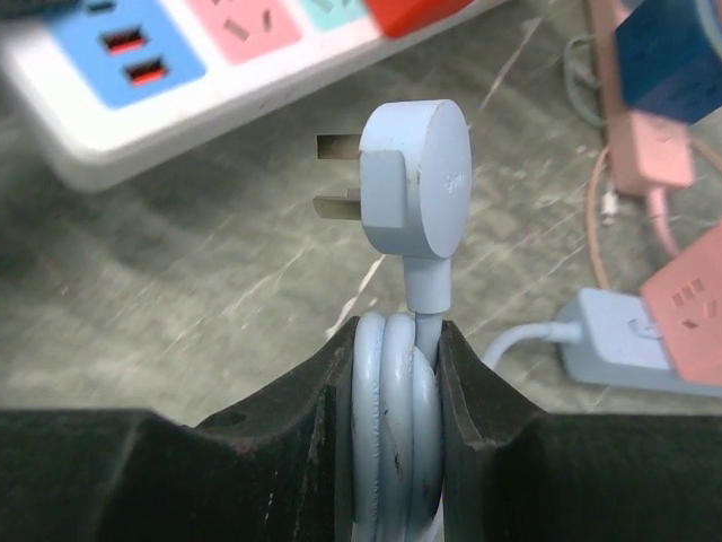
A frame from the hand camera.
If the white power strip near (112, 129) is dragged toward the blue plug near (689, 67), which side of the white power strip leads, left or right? right
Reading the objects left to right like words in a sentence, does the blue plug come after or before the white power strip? after
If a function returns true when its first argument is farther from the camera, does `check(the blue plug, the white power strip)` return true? yes
